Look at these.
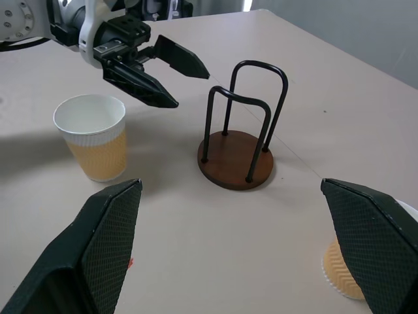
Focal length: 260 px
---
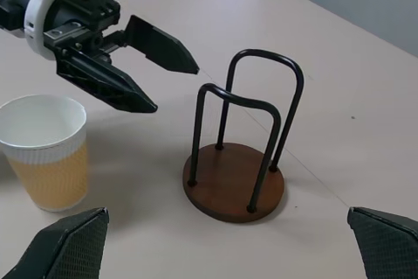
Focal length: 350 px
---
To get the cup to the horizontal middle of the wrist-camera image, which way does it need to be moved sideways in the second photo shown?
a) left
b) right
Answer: b) right
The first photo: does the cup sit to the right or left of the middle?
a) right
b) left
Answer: b) left
